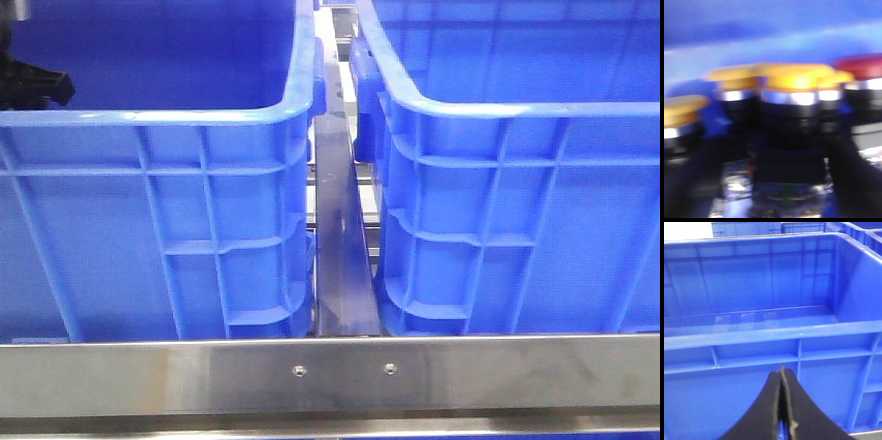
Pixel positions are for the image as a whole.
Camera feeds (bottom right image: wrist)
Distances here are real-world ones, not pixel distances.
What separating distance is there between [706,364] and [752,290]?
31.8cm

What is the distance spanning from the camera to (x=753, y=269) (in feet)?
1.492

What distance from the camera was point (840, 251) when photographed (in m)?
0.421

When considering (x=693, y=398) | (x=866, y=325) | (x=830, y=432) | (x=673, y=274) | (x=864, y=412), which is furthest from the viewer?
(x=673, y=274)

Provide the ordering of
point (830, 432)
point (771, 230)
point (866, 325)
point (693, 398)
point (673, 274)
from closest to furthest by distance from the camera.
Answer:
point (830, 432) → point (866, 325) → point (693, 398) → point (673, 274) → point (771, 230)

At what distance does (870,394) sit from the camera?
0.229 meters

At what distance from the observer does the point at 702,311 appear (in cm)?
49.9

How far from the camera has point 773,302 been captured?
0.504 metres

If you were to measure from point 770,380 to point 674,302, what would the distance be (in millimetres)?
442

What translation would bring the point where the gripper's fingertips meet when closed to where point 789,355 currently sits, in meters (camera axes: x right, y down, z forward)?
(0.009, -0.009, 0.072)

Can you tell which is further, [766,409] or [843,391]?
[843,391]

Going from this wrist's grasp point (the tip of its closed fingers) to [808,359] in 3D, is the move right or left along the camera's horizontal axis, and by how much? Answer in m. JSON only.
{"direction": "right", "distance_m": 0.025}

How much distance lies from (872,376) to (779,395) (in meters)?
0.158

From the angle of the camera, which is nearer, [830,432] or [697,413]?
[830,432]

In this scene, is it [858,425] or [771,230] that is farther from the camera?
[771,230]

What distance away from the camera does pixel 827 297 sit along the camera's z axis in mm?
502

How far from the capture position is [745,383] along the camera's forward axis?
0.677 ft

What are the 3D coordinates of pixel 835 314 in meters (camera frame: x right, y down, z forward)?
(0.134, -0.037, 0.479)

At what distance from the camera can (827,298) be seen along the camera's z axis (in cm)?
50.3

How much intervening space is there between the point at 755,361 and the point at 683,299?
1.156 feet

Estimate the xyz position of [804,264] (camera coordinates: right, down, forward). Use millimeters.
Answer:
(66, -137, 457)

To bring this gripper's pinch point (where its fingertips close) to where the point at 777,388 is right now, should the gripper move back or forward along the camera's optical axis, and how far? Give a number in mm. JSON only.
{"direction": "back", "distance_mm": 24}

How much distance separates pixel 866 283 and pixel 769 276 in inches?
8.05

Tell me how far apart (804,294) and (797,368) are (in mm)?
327

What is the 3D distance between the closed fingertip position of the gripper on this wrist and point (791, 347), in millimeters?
69

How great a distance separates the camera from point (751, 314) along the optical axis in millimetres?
501

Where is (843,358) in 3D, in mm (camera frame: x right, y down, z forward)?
(62, 24, 196)
